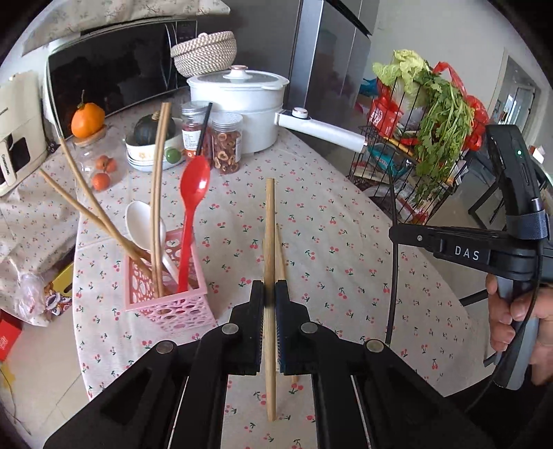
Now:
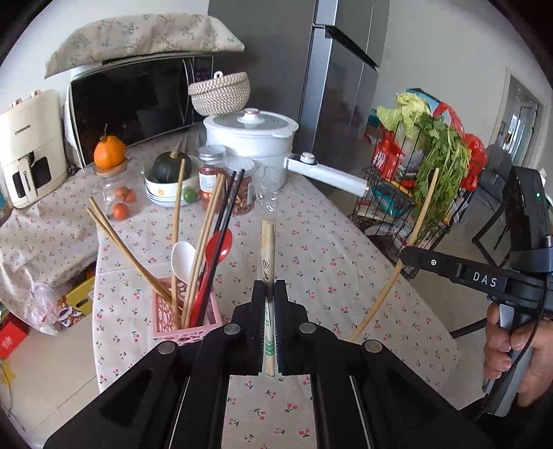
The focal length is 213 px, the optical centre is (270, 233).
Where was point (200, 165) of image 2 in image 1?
[184, 122]
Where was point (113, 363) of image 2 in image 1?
[94, 348]
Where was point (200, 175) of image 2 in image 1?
[184, 133]
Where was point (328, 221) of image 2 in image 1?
[324, 178]
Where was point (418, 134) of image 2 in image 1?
[418, 90]
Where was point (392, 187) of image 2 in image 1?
[390, 146]
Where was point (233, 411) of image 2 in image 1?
[231, 396]
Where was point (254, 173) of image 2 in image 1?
[243, 128]
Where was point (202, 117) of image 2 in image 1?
[186, 78]
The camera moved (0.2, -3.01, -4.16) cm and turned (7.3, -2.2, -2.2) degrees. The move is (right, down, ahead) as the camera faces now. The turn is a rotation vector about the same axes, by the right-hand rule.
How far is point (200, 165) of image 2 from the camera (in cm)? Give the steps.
In image 1: (184, 122)
Lens distortion: too large to triangulate
Depth: about 40.3 cm
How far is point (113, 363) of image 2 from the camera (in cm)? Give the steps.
In image 1: (94, 348)
Lens distortion: too large to triangulate
Depth: about 20.8 cm
